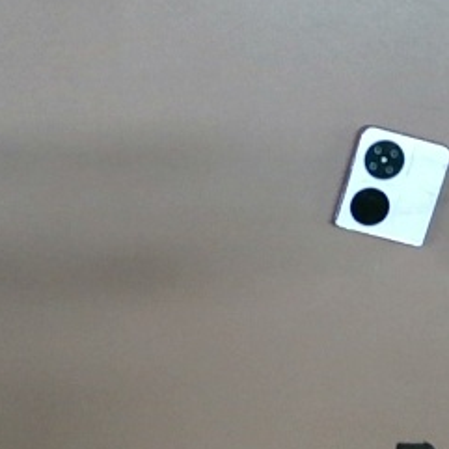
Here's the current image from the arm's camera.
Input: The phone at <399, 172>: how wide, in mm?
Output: 74 mm
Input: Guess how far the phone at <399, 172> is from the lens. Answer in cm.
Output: 58.1 cm
